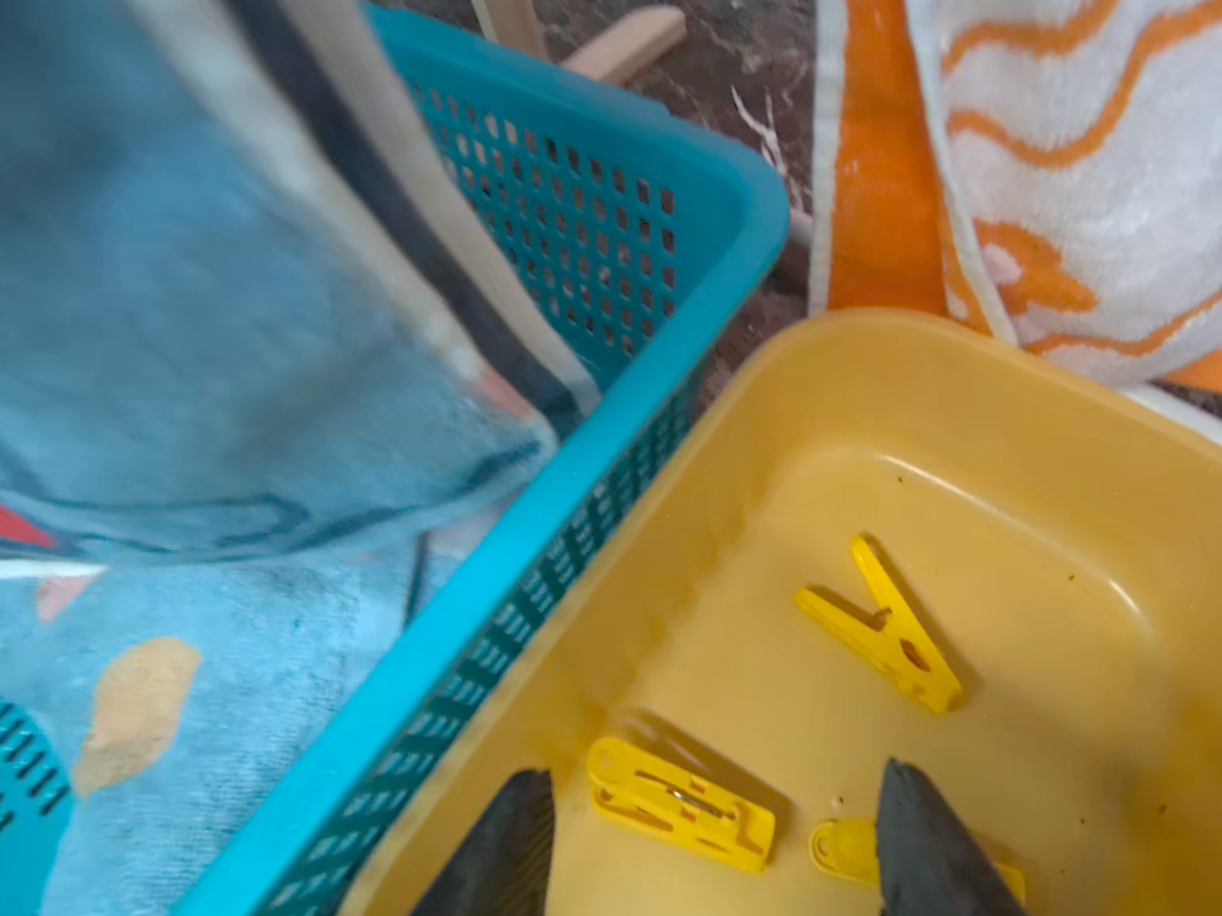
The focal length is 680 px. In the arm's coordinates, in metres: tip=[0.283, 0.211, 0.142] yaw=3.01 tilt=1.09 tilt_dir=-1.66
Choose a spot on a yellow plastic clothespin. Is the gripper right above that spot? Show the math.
Yellow plastic clothespin: pixel (844, 858)
Spot straight below the gripper: (741, 869)
Gap right in the image ≈ 0.029 m
Gap up in the image ≈ 0.003 m
Image right, in the arm's axes = (cos(yaw), sin(yaw)) = (cos(3.01), sin(3.01)) = (-0.991, 0.131)
Image up, in the arm's axes = (-sin(yaw), cos(yaw)) = (-0.131, -0.991)
Move = gap right × image right + gap up × image up = 0.029 × (-0.991, 0.131) + 0.003 × (-0.131, -0.991) = (-0.029, 0.001) m
New position = tip + move = (0.283, 0.211) + (-0.029, 0.001) = (0.254, 0.212) m
Length of the move = √((-0.029)² + 0.001²) = 0.029 m
Lined up (within 0.02 m)? 0.029 ≥ 0.02, so no
